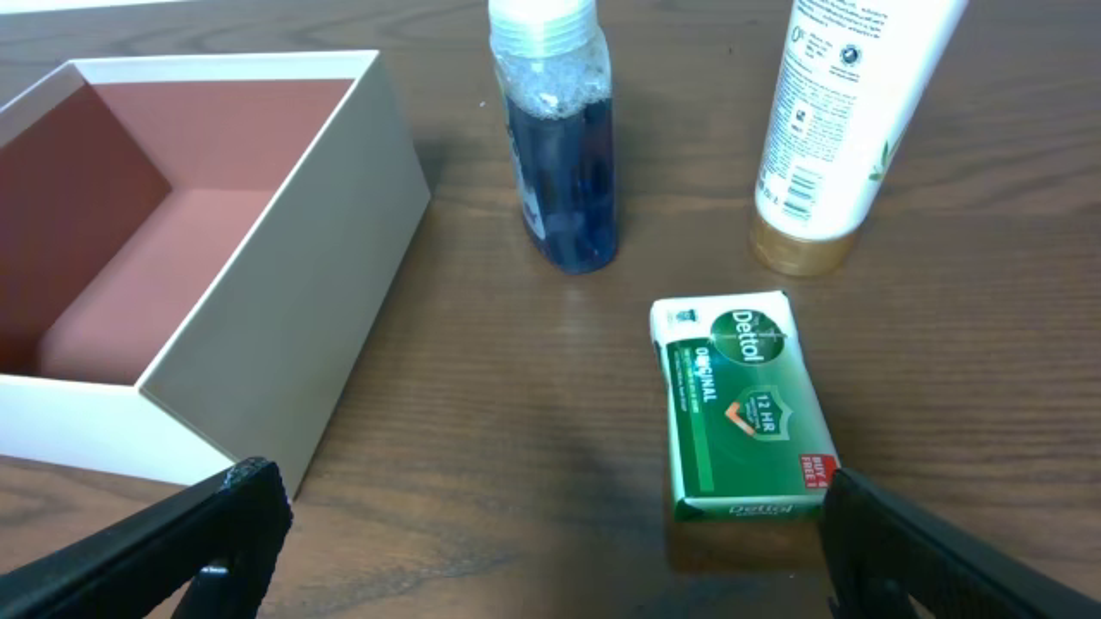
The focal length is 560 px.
If the items were listed from top to bottom as they appear in the image, would the green packet near (750, 446) come after the tube? yes
For someone facing the lens head-on, which arm, left or right, would have to reach across their body to touch the tube? right
